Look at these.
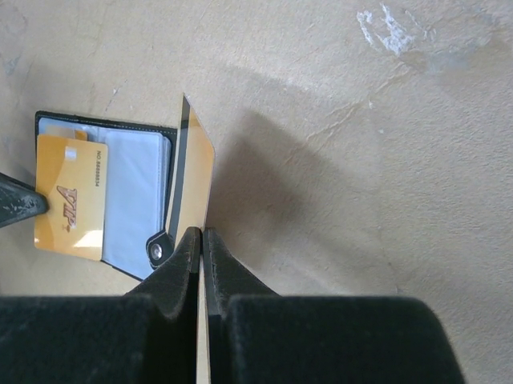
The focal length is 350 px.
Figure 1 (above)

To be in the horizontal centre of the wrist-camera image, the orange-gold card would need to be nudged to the right.
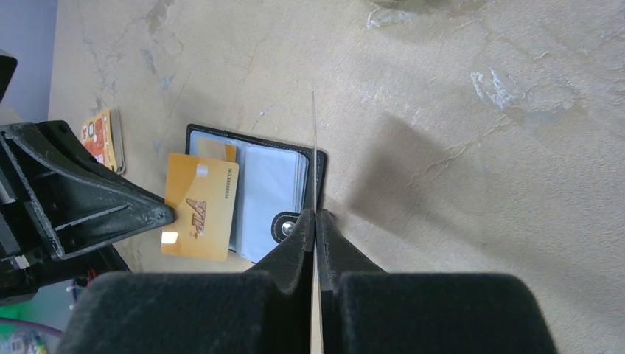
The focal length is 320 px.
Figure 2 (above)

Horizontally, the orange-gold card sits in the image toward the left.
